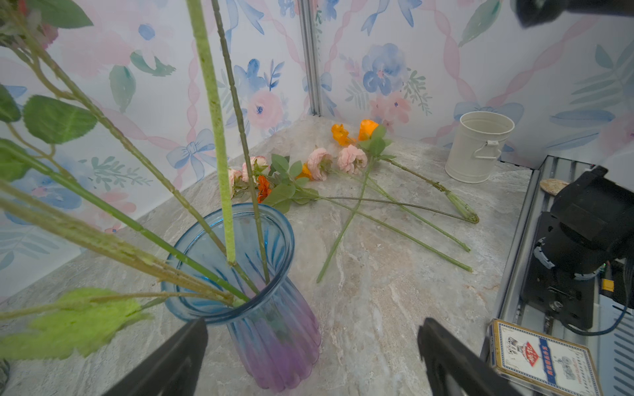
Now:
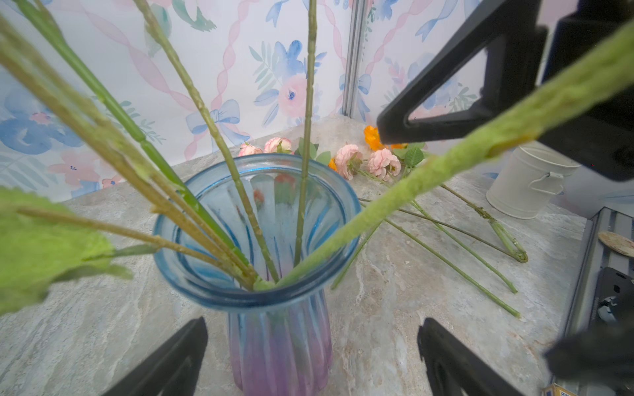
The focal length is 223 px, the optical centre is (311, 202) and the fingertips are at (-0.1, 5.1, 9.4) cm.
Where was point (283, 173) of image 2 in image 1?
[242, 217]
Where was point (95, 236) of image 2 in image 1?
[129, 301]
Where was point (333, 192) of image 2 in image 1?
[277, 224]
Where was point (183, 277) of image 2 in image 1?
[185, 312]
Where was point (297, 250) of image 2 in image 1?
[265, 268]
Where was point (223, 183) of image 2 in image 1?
[201, 236]
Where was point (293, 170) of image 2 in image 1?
[248, 214]
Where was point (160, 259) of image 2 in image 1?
[169, 304]
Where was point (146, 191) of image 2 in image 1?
[150, 271]
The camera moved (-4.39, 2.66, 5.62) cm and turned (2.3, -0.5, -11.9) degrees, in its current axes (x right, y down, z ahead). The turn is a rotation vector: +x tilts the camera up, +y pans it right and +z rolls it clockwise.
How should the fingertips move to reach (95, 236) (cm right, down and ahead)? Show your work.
Same point in image 1: (129, 301)
Lens distortion: small, but non-square pixels can throw off triangulation
Depth ≈ 7.8 cm
Right of the camera = (x - centre x) · depth / focal length = (95 - 311) · 7.8 / 223 = -7.6 cm
Down from the camera = (y - centre y) · depth / focal length = (236 - 202) · 7.8 / 223 = 1.2 cm
Offset = (right, down, depth) - fingertips = (-7.6, 1.2, 7.8) - (-0.1, 5.1, 9.4) = (-7.5, -3.9, -1.6) cm
Between the fingers? no
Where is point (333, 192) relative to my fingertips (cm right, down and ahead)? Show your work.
Same point in image 1: (277, 224)
Lens distortion: small
Corrected for the turn = (277, 224) rotated by (-2.3, 0.5, 11.9) degrees = (274, 226)
Shift in x = 274 - 333 = -59 px
Pixels from centre = 274 - 311 = -37 px
Depth = (focal length · move right - pixels from centre · move ahead) / shift = (223 · (-4.39) - (-37) · 5.62) / (-59) = (-978.97 - (-207.94)) / (-59) = -771.03 / (-59) = 13.1 cm
Right of the camera = (x - centre x) · depth / focal length = (333 - 311) · 13.1 / 223 = 1.3 cm
Down from the camera = (y - centre y) · depth / focal length = (192 - 202) · 13.1 / 223 = -0.6 cm
Offset = (right, down, depth) - fingertips = (1.3, -0.6, 13.1) - (-0.1, 5.1, 9.4) = (1.4, -5.7, 3.7) cm
Between the fingers? no
